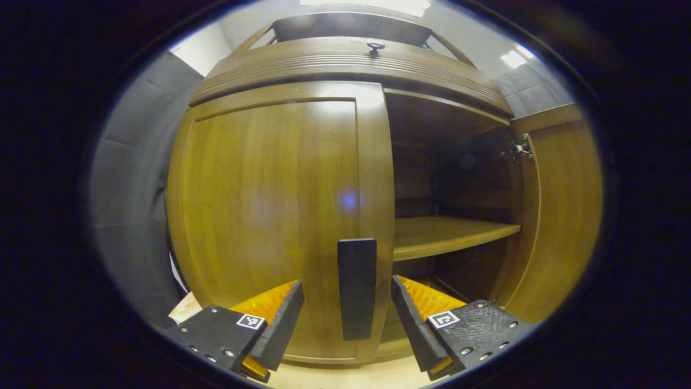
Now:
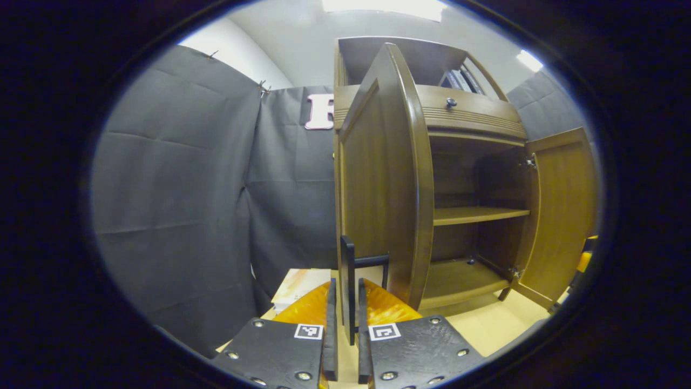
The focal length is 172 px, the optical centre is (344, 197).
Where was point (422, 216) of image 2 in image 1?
moved
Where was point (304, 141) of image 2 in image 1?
hidden
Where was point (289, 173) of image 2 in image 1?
hidden
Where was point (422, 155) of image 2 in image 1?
moved
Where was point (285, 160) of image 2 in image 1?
hidden
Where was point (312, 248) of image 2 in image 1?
hidden
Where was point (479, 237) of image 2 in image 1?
[436, 256]
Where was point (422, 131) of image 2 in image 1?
moved
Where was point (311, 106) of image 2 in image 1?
hidden
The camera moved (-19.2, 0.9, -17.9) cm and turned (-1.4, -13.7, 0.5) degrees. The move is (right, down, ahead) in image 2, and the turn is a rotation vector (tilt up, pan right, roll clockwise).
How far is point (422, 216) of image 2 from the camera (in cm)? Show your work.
Same point in image 1: it moved, so can't triangulate
Estimated depth: about 10.6 cm
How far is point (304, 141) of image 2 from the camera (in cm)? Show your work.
Same point in image 1: hidden, so can't triangulate
Estimated depth: about 95.3 cm
